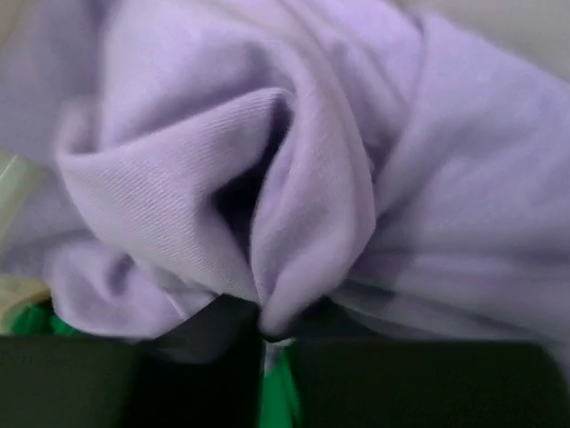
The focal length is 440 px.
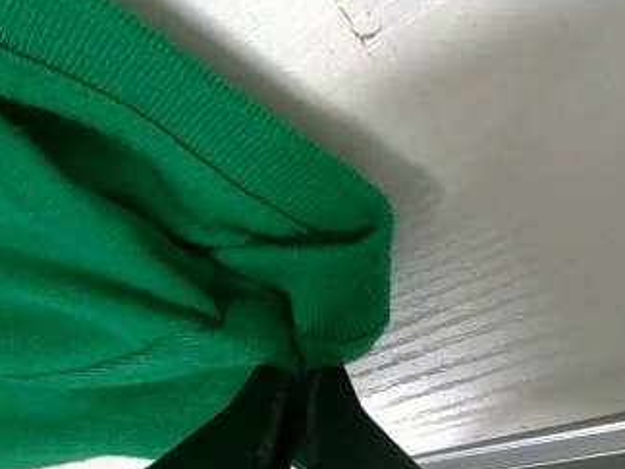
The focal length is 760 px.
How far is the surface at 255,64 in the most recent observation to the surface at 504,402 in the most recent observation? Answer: Straight line: 3.2 inches.
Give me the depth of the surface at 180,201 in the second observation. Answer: 4.6 inches or so.
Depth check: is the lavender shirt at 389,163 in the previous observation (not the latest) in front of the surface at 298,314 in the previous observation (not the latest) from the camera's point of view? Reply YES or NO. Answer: NO
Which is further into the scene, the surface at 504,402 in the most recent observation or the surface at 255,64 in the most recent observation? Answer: That would be the surface at 504,402 in the most recent observation.
